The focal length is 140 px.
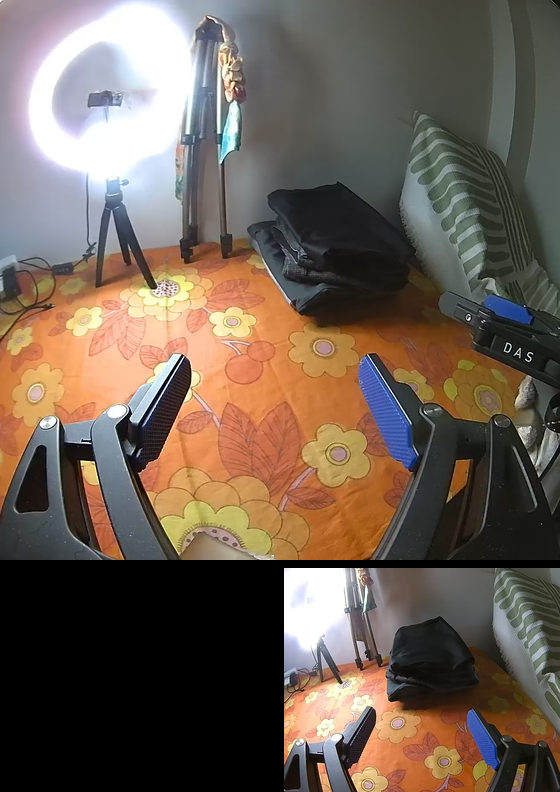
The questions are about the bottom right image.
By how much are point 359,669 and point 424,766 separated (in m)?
0.460

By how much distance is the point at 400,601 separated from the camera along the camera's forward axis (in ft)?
1.589

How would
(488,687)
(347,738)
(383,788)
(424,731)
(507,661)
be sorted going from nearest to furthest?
(347,738)
(383,788)
(424,731)
(488,687)
(507,661)

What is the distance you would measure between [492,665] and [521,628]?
19.2 cm

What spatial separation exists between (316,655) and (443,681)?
2.065 feet

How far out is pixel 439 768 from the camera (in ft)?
0.704

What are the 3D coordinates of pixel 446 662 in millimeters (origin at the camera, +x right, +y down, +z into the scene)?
(57, -41, 314)

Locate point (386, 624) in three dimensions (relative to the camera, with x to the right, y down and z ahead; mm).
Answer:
(-149, -229, 533)

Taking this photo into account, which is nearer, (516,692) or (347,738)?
(347,738)

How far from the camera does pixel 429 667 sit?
0.312 metres

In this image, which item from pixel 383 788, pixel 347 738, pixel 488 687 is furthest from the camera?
pixel 488 687

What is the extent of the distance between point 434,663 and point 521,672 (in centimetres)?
35.6

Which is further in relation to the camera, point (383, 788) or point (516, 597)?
point (516, 597)

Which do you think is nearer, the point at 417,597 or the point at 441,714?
the point at 441,714

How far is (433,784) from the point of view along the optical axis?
19.1 centimetres

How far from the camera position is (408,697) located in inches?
14.21

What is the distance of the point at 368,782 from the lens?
0.190 meters

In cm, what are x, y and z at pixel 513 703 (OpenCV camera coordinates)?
(24.5, 6.5, 31.3)

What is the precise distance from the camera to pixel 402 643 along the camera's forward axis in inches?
15.10

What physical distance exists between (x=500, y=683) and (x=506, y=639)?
0.211 metres

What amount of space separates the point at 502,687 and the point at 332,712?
515 millimetres

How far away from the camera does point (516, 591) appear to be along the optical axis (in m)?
0.342

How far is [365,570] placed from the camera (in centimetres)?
31.9
